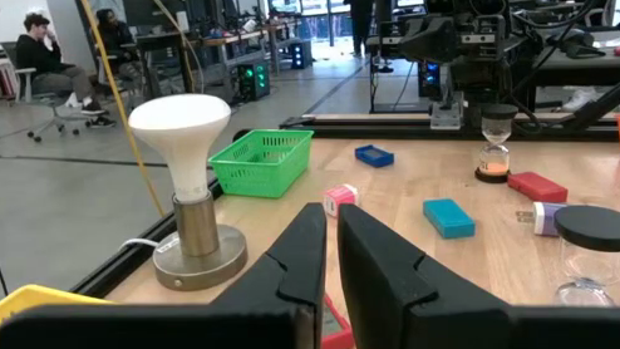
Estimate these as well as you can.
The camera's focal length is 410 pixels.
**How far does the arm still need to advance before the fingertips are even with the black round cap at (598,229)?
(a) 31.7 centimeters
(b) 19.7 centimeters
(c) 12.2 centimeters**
c

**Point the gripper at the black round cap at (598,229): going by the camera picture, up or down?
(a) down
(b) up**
a

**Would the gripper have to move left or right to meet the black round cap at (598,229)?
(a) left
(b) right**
b

